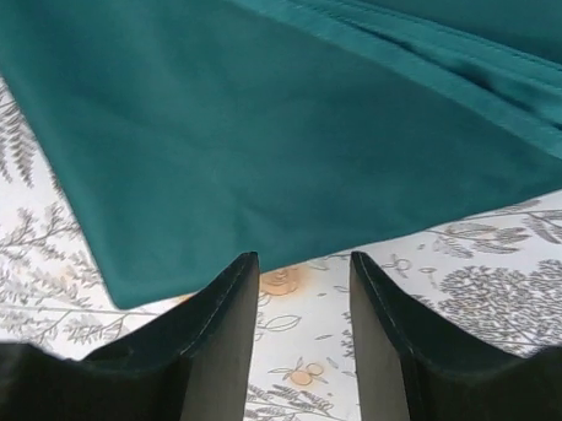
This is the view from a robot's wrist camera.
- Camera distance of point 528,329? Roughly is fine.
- Around 8 in.
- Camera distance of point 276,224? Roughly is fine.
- Around 9 in.
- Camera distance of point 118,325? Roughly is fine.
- Around 11 in.
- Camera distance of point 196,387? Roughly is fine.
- Around 3 in.
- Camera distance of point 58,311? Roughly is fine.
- Around 12 in.
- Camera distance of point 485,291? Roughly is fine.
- Around 8 in.
